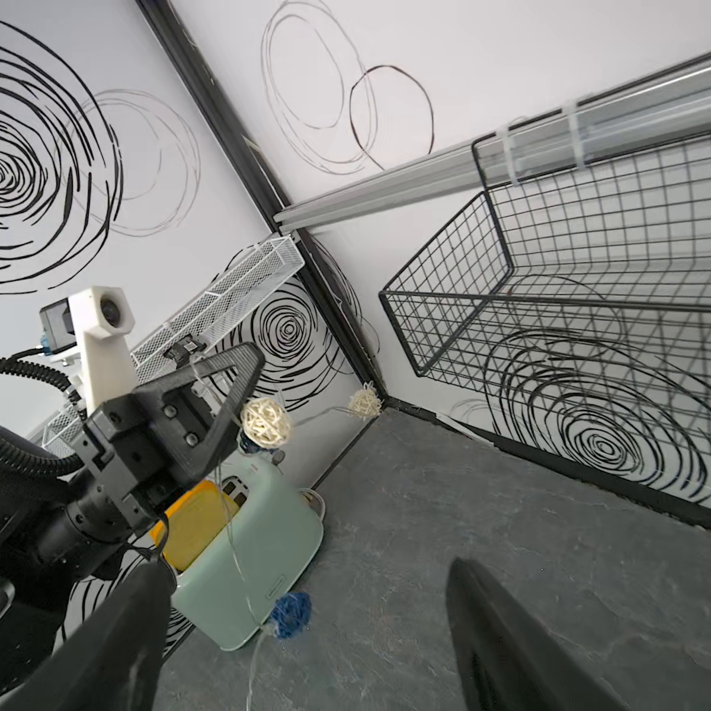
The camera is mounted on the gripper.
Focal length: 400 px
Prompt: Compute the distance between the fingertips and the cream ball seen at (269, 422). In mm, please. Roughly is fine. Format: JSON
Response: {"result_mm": 148}

